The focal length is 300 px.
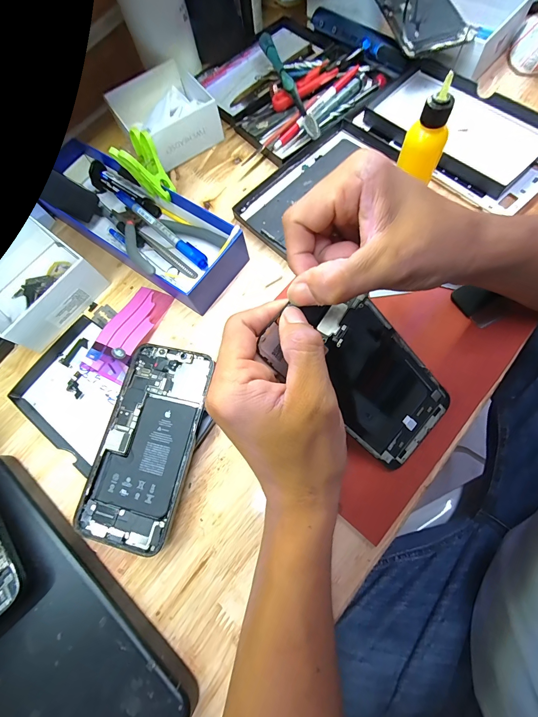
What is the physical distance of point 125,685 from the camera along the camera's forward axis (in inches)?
8.03

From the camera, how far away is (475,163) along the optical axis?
384 millimetres

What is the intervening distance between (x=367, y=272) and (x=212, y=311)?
7.41 inches

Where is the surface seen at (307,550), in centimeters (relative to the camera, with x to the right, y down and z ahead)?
(2.0, 10.3, 16.2)

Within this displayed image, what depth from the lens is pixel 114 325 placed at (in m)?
0.302

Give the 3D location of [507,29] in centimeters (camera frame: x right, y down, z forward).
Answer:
(26.1, -36.0, 33.3)

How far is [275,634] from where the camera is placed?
16.2 centimetres

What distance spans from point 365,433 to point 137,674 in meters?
0.316

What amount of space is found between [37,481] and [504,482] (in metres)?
0.533

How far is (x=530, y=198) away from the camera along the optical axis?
0.305m

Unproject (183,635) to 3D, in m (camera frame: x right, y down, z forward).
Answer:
(-0.064, 0.207, 0.228)

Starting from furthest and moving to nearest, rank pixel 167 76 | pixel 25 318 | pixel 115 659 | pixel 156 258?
pixel 167 76, pixel 156 258, pixel 25 318, pixel 115 659

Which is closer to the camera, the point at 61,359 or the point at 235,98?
the point at 61,359

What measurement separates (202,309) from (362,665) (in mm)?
383

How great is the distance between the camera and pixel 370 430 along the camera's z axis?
1.321 feet

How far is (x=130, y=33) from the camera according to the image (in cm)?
35.5

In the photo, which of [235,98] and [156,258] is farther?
[235,98]

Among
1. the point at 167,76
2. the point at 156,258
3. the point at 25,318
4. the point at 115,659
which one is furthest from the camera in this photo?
the point at 167,76

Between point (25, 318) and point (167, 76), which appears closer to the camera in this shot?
point (25, 318)

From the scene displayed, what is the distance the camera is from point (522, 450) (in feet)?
1.314

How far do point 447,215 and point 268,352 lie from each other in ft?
0.402

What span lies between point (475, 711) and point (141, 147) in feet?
2.060

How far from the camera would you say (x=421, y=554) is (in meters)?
0.377
